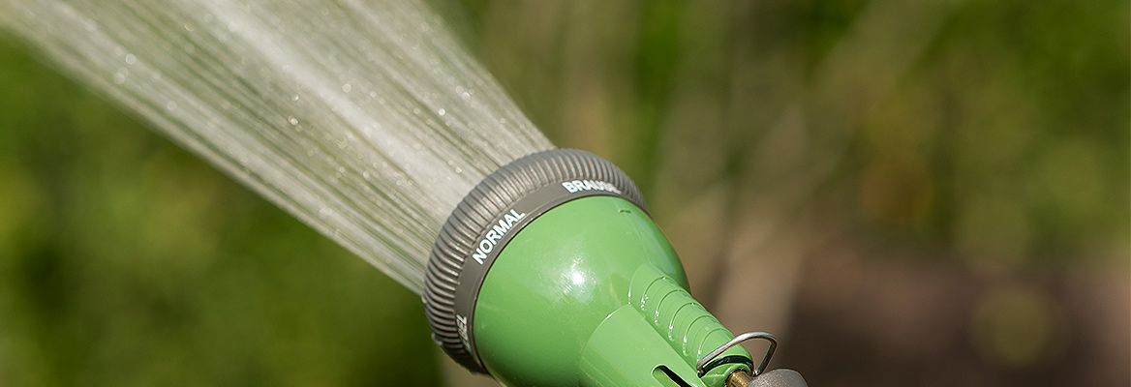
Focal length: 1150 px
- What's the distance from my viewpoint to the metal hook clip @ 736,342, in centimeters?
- Approximately 26.1 cm.
